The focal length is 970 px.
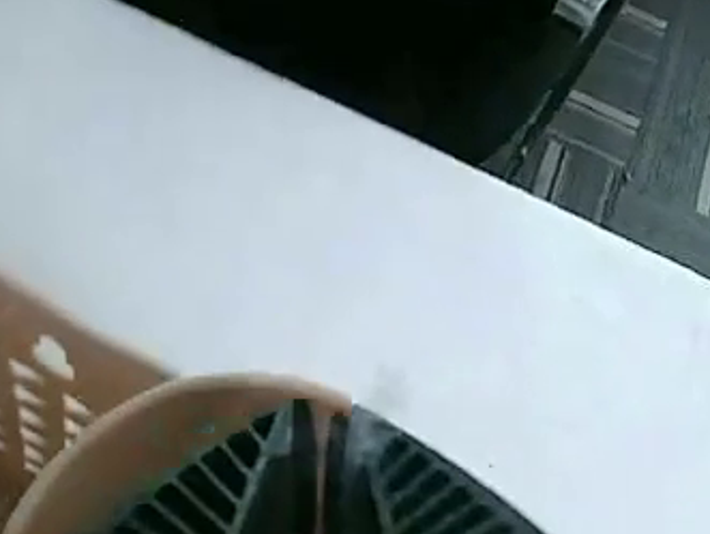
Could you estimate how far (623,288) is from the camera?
1.434 ft

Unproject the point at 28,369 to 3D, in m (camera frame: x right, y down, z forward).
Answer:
(-0.082, 0.026, 0.242)

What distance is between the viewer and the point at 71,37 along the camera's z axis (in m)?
0.432

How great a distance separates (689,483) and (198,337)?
0.678 ft

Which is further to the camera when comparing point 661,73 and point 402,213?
point 661,73

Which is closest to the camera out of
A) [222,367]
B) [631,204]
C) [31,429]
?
[31,429]

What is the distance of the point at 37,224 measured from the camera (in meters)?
0.384

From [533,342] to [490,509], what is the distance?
30.9cm

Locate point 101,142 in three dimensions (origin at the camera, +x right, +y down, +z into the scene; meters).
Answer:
(-0.107, -0.052, 0.409)

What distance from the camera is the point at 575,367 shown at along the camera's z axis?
1.347ft

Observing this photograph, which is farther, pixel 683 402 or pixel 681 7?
pixel 681 7

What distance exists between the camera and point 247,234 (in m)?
0.404

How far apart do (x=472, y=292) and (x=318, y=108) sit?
0.111 meters

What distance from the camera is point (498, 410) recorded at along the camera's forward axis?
392 millimetres

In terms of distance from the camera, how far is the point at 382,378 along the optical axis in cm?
38.6

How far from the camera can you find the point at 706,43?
166.7cm

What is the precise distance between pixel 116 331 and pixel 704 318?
0.257m

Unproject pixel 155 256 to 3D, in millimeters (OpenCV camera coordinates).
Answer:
(-80, -4, 389)

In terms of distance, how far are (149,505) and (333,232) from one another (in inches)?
12.17

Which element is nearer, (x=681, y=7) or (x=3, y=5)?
(x=3, y=5)

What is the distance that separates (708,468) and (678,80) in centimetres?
132.0

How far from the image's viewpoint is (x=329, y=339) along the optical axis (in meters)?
0.389

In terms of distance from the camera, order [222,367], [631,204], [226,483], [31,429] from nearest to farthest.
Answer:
[226,483] < [31,429] < [222,367] < [631,204]
